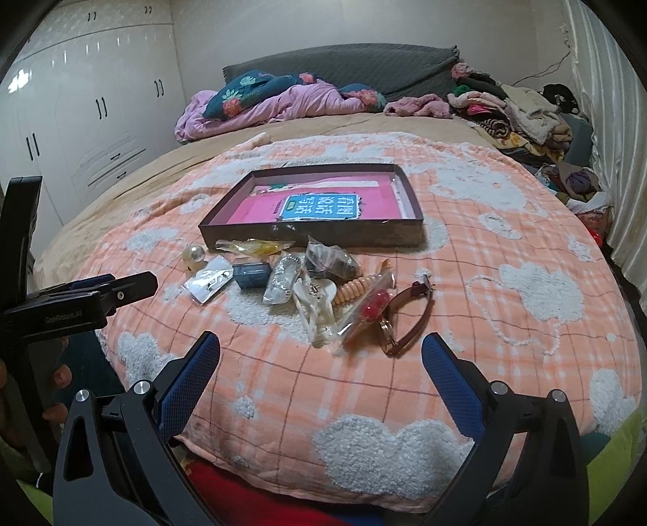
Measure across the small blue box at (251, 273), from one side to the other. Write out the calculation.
True size ≈ 3.3 cm
Opposite edges: (251, 261), (252, 289)
Size in pixels = √((252 - 251)² + (289 - 261)²) = 28 px
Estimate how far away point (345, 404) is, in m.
0.17
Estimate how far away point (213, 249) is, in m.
0.34
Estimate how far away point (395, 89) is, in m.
1.58
